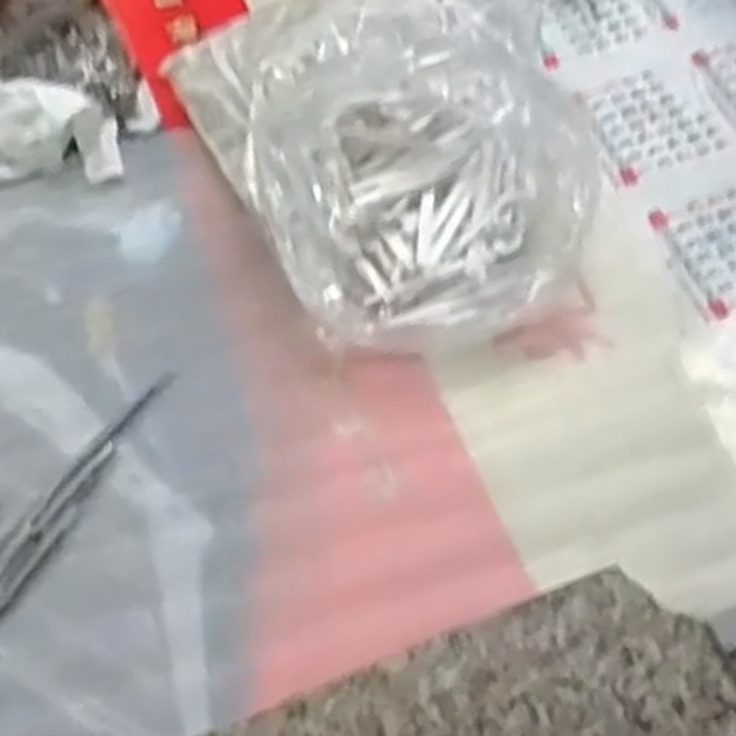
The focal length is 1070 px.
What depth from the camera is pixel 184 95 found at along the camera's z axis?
0.52 metres

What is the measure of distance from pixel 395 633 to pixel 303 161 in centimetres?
20.1

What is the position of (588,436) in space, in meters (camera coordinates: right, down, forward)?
(0.090, 0.028, 0.438)

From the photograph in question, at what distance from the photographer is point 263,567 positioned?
0.42 metres

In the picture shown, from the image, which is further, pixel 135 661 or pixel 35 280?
pixel 35 280

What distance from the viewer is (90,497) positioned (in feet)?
1.43

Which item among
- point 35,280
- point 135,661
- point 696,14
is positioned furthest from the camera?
point 696,14

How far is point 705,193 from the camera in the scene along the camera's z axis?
19.64 inches

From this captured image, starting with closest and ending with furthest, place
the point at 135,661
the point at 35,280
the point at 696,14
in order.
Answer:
the point at 135,661, the point at 35,280, the point at 696,14

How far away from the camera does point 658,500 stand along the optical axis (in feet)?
1.38

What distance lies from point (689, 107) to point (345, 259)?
7.92 inches

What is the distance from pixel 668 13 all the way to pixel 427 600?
34.3 centimetres

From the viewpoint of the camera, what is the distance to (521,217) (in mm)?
459

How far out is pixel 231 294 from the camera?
1.558 feet

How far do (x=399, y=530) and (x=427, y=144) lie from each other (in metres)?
0.17

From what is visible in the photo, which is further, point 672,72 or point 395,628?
point 672,72

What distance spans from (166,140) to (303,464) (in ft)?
0.62

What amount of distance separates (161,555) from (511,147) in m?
0.22

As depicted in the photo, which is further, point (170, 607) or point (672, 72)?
point (672, 72)

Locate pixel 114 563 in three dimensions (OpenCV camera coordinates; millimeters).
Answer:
(-97, 75, 422)

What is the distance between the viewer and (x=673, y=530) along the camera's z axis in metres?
0.41

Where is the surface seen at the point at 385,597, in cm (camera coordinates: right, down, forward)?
(0.7, 8.6, 41.1)

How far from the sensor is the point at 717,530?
411mm
